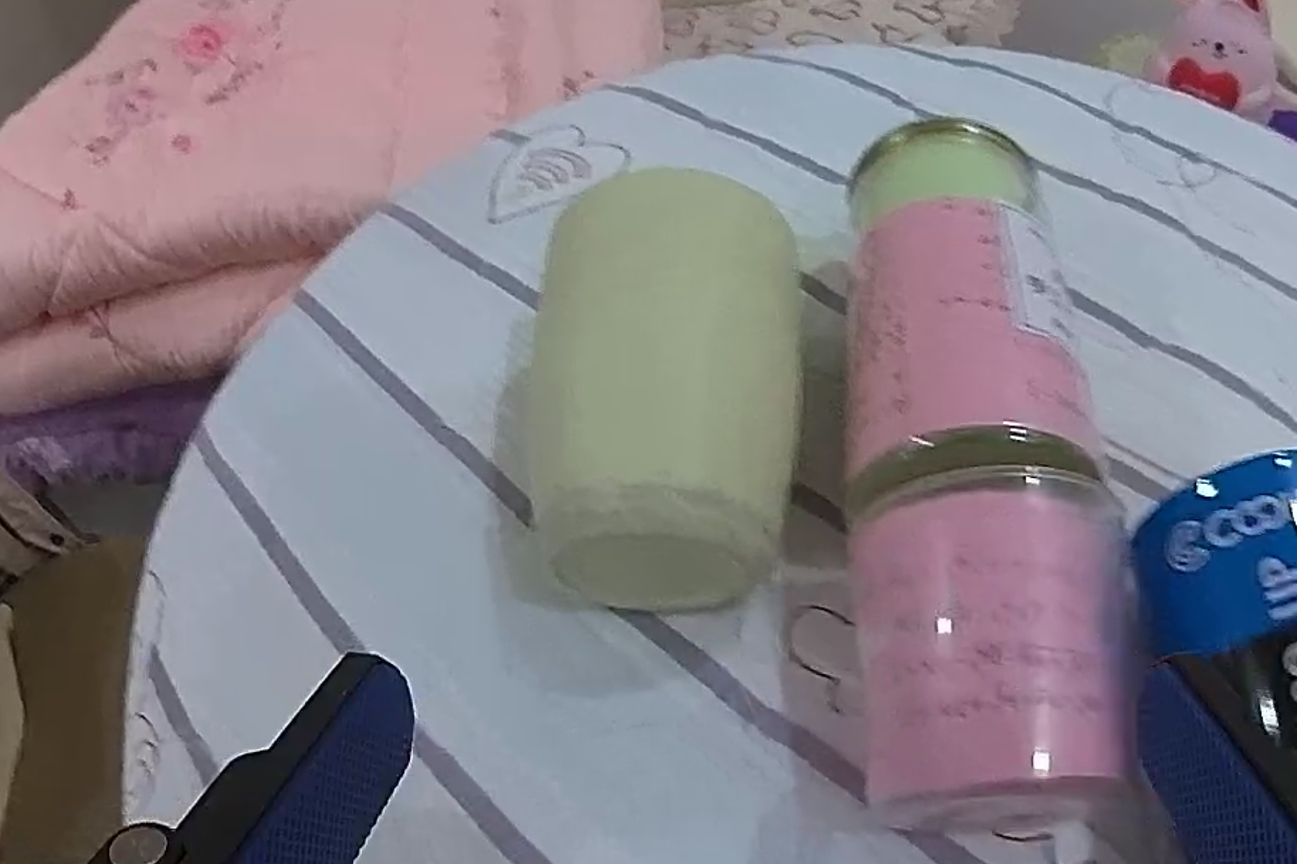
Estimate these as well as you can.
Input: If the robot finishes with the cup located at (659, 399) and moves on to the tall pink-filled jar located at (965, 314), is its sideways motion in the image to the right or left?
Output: right
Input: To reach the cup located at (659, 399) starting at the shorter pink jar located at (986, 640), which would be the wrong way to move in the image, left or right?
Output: right
